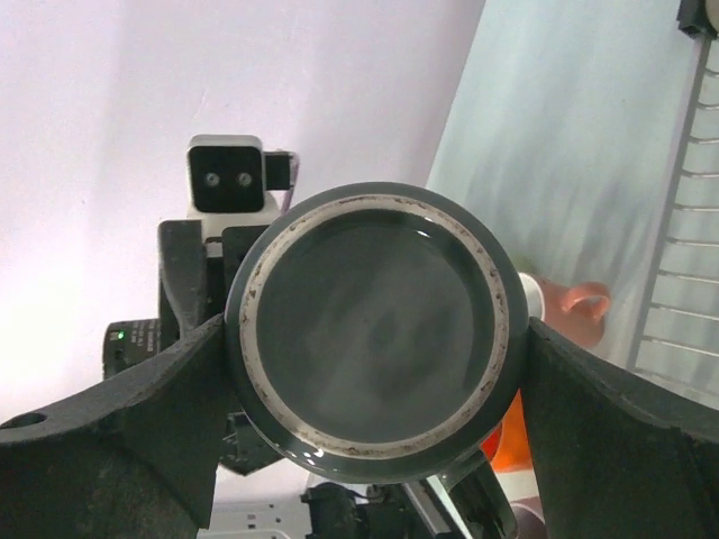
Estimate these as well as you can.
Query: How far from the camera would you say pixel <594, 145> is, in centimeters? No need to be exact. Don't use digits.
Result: Forty-six centimetres.
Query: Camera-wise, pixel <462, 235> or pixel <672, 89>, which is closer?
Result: Pixel <462, 235>.
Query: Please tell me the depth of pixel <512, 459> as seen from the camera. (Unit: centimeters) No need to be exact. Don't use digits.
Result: Forty-one centimetres.
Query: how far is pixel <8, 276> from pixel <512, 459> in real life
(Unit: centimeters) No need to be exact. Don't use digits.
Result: Sixty-seven centimetres.
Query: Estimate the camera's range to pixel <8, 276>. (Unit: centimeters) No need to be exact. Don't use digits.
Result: Sixty-six centimetres.
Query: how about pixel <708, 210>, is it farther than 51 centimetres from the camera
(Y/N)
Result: N.
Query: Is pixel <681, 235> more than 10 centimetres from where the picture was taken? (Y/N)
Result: Y.
